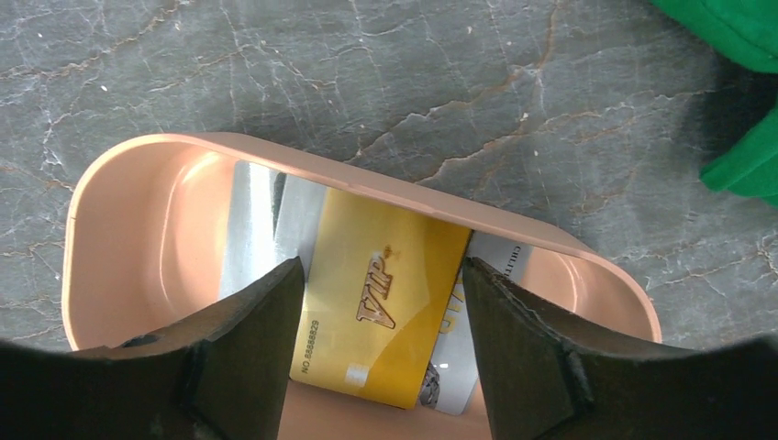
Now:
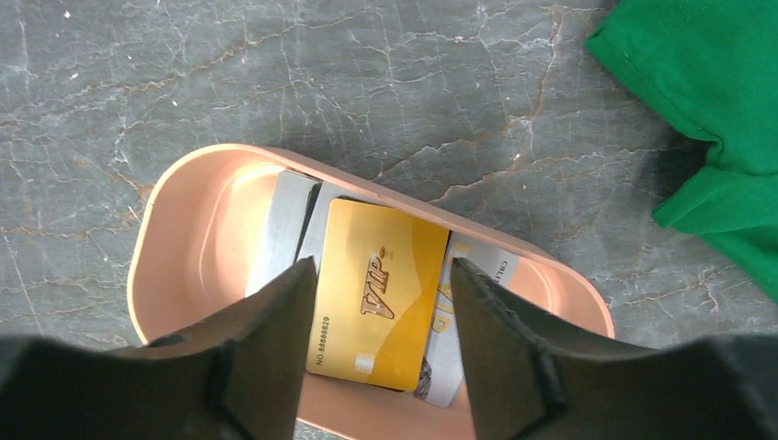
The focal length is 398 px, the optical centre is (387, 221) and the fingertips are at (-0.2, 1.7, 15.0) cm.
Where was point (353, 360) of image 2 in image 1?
[344, 371]
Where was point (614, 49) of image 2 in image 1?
out of view
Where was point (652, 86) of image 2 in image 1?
[702, 5]
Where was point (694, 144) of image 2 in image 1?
[752, 80]
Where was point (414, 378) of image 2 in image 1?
[415, 391]
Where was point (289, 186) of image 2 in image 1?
[249, 178]
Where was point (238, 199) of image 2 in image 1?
[194, 195]
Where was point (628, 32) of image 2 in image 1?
out of view
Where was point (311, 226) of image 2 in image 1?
[282, 224]
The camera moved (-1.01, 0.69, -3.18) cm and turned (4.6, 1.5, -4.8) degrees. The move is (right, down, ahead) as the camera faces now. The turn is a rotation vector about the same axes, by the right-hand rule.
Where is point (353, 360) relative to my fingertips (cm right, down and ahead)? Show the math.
Match in image 1: (344, 371)
Lens distortion: small
With the camera's turn undone = (344, 371) rotated by (-4.6, -1.5, 4.8) degrees = (318, 405)
Parallax in y = 405 - 360 = 45 px
Pixels from centre = 405 - 221 = 184 px
Depth = (focal length × move down - pixels from centre × move ahead) / parallax = (398 × 0.69 - 184 × (-3.18)) / 45 = (274.62 - (-585.12)) / 45 = 859.74 / 45 = 19.1 cm
Right of the camera = (x - centre x) × depth / focal length = (353 - 387) × 19.1 / 398 = -1.6 cm
Down from the camera = (y - centre y) × depth / focal length = (360 - 221) × 19.1 / 398 = 6.7 cm
From the fingertips = (right, down, depth) - fingertips = (-1.6, 6.7, 19.1) - (-0.2, 1.7, 15.0) = (-1.4, 5.0, 4.1) cm
If I closed now, would that point be between the fingertips? no
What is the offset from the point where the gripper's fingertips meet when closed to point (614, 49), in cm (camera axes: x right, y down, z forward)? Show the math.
Match in image 1: out of view, so can't triangulate
Depth ≈ 15.8 cm
Right of the camera = (x - centre x) × depth / focal length = (614 - 387) × 15.8 / 398 = 9.0 cm
Down from the camera = (y - centre y) × depth / focal length = (49 - 221) × 15.8 / 398 = -6.8 cm
From the fingertips = (right, down, depth) - fingertips = (9.0, -6.8, 15.8) - (-0.2, 1.7, 15.0) = (9.2, -8.5, 0.8) cm
If I closed now, would that point be between the fingertips? no
